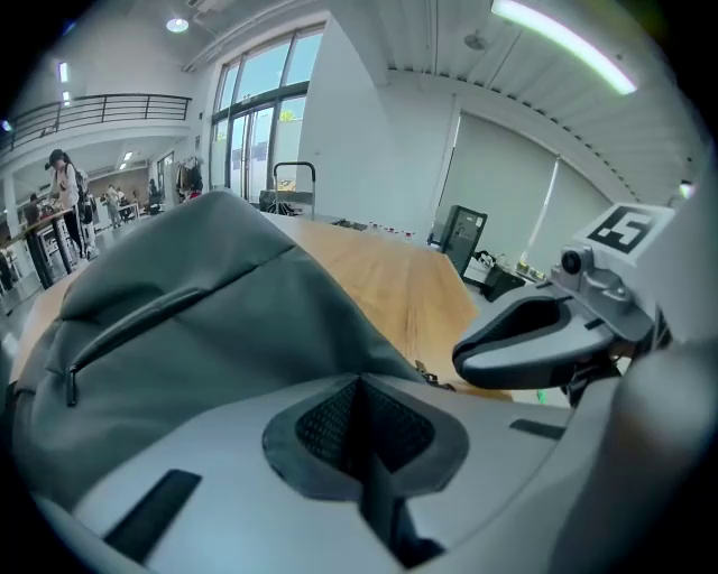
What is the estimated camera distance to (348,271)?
35.2 centimetres

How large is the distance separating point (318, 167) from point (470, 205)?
2517 millimetres

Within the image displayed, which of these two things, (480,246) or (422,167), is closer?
(422,167)

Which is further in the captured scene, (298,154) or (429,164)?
(298,154)

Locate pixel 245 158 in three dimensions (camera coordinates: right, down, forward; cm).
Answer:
(-260.4, -304.8, 290.9)

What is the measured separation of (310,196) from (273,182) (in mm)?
2204

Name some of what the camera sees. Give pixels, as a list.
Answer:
- pocket zip (135, 323)

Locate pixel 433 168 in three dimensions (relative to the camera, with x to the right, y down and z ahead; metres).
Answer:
(1.087, -1.742, 2.010)

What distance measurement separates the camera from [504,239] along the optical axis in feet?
7.313

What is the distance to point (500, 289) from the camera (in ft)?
6.796

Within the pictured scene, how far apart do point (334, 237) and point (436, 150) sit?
2530mm

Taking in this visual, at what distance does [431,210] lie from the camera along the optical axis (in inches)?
90.52

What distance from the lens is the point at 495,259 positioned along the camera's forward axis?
230.6 cm

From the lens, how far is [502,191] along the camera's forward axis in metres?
1.921

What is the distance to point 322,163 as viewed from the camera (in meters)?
2.358

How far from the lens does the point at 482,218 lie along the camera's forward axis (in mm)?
1661

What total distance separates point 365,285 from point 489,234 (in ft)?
9.960

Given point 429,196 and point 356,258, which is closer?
point 356,258
